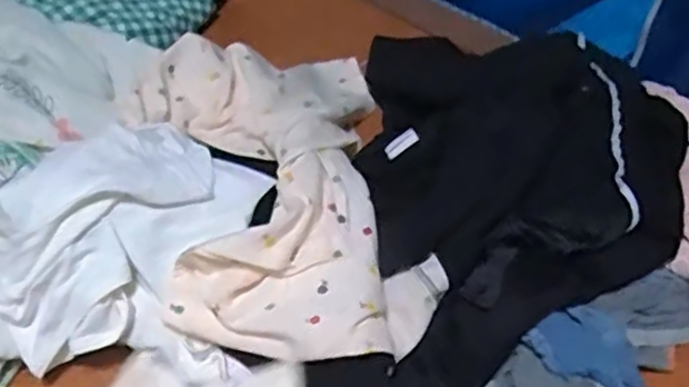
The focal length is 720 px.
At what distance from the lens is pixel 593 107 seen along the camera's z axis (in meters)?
0.776

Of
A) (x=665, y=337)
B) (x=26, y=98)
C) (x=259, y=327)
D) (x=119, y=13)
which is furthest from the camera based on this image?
(x=119, y=13)

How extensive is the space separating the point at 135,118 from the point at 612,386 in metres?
0.565

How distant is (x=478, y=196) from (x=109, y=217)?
35.1 cm

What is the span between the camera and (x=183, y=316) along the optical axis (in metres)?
0.653

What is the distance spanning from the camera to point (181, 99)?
849 mm

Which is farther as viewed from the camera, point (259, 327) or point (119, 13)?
point (119, 13)

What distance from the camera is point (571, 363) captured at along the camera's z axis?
2.136 feet

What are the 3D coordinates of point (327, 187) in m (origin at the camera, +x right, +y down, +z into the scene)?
(-0.017, -0.006, 0.693)

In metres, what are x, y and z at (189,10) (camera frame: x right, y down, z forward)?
(-0.223, -0.263, 1.029)

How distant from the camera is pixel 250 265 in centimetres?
65.1

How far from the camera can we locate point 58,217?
2.085 ft

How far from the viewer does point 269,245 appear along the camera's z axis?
64.3 centimetres

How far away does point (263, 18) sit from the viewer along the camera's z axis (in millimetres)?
1107

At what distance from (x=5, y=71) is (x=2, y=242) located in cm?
19.7

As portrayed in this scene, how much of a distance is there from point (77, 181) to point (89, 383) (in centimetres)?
19.2

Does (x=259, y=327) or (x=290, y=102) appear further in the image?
(x=290, y=102)

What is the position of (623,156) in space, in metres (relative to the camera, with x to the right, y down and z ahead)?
(0.298, -0.040, 0.762)

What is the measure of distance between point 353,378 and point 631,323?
0.933ft

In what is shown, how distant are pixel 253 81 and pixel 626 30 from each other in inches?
29.01

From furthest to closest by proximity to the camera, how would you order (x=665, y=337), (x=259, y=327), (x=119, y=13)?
1. (x=119, y=13)
2. (x=665, y=337)
3. (x=259, y=327)

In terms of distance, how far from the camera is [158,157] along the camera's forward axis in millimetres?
706

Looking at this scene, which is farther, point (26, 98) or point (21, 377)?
point (26, 98)
